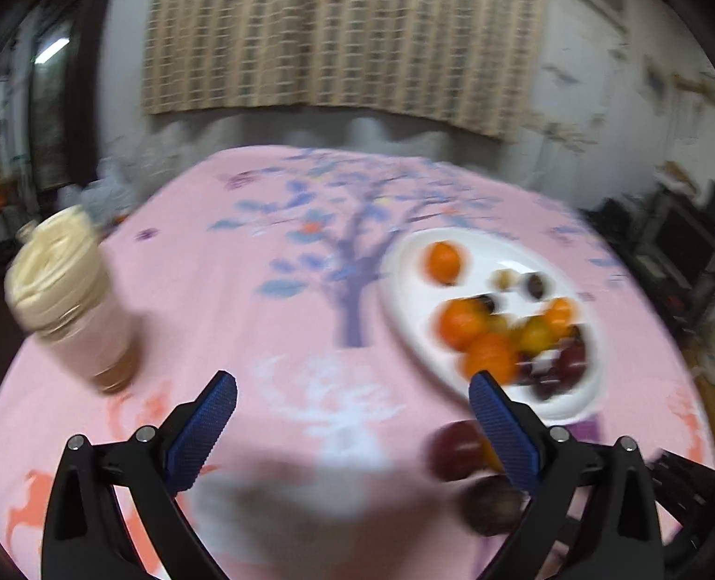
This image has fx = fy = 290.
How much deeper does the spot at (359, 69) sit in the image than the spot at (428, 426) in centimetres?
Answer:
52.8
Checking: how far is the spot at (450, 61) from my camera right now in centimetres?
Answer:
72.5
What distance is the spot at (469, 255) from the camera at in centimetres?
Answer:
32.6
